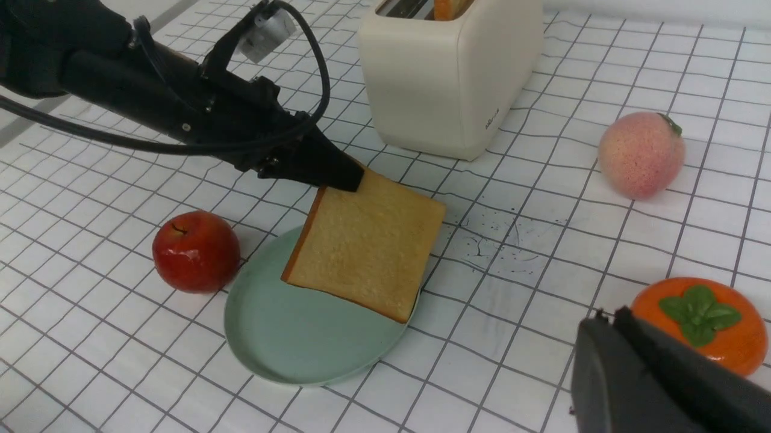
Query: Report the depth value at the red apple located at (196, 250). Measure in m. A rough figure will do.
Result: 0.52 m
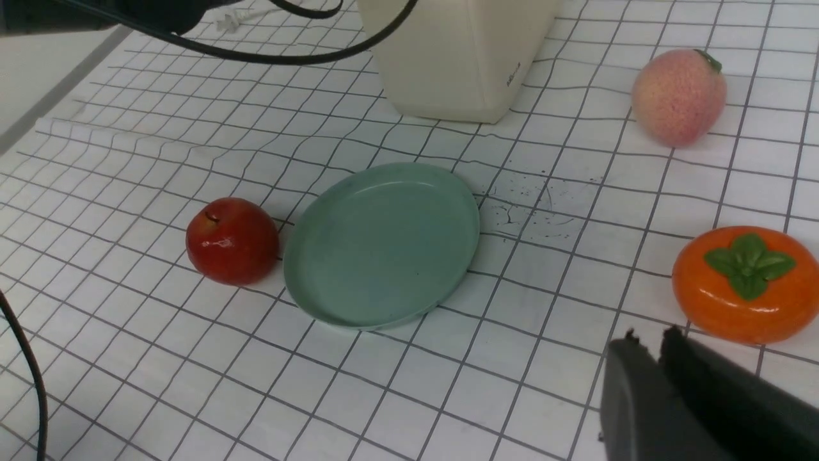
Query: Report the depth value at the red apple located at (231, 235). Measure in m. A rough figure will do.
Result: 0.52 m
